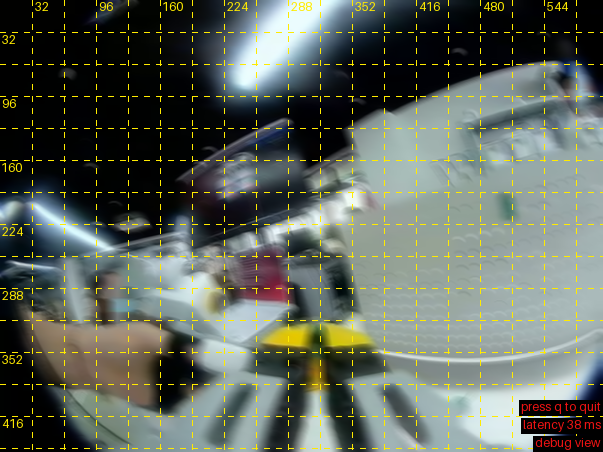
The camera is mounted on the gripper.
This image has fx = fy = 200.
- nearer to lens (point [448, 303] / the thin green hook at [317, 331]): the thin green hook at [317, 331]
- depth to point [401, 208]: 35 cm
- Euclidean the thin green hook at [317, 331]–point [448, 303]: 33 cm
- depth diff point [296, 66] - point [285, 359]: 150 cm
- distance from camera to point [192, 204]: 76 cm
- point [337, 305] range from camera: 251 cm
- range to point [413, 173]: 243 cm
